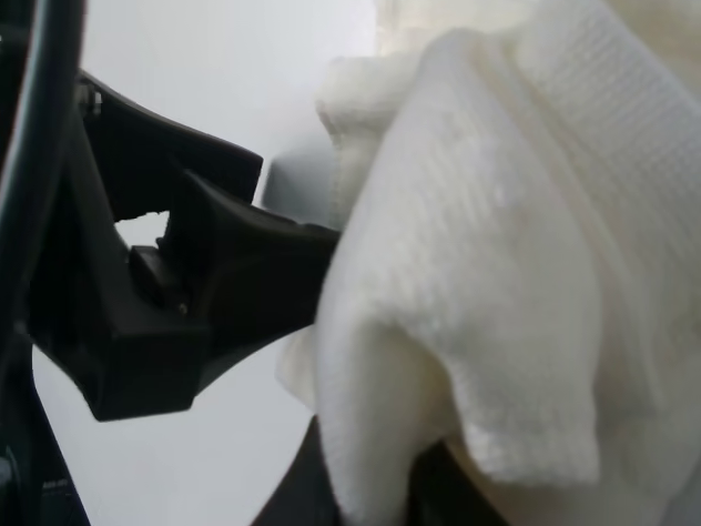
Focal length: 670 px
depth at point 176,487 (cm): 9
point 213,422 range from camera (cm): 29
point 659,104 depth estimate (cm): 11
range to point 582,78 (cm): 11
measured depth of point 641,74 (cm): 11
